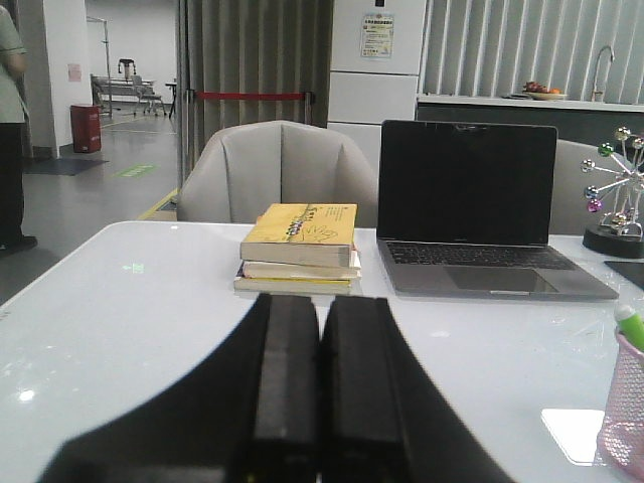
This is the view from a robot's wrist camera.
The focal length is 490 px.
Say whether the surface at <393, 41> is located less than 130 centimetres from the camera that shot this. No
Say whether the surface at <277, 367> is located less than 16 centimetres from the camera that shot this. Yes
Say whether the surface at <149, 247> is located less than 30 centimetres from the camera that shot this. No
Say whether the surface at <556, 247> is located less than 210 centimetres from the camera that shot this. Yes
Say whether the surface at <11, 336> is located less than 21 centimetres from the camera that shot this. No
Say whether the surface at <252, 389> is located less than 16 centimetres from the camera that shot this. Yes
